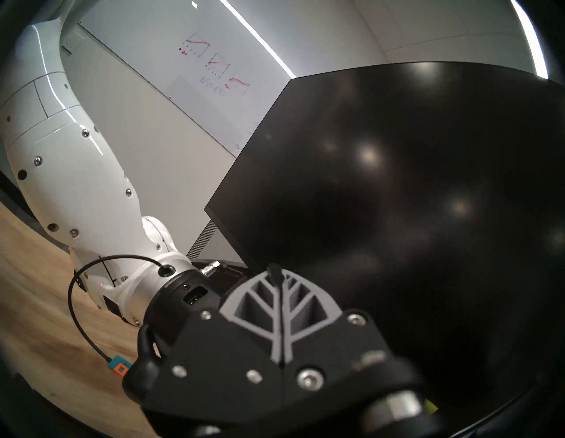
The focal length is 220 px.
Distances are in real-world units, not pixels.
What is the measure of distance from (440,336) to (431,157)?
0.161 m

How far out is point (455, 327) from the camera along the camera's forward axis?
0.438ft

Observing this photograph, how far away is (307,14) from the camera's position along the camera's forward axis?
154.5 cm

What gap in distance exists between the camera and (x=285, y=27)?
1506 millimetres

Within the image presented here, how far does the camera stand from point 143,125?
1291 mm

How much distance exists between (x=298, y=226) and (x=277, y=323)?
0.652ft

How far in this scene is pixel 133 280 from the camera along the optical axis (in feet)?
0.559

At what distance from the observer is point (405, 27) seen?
1559 millimetres

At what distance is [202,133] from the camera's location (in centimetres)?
148.0

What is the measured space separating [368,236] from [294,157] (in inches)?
6.93

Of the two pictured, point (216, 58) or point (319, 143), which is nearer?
point (319, 143)

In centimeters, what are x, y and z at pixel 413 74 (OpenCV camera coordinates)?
(17.2, -17.9, 24.0)

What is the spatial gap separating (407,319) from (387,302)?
21 millimetres

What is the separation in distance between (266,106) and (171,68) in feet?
2.376

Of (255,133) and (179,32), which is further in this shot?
(179,32)

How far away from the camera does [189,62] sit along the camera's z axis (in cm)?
130.0

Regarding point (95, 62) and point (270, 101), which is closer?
point (95, 62)

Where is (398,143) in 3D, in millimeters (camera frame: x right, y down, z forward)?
(131, -78, 223)

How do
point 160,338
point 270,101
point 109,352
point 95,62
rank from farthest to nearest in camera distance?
point 270,101
point 95,62
point 109,352
point 160,338

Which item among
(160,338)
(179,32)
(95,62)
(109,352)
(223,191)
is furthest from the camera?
(179,32)

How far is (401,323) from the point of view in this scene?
0.160 meters

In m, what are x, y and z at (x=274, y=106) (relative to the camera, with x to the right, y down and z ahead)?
(-0.011, -0.228, 0.444)

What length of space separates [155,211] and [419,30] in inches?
104.47
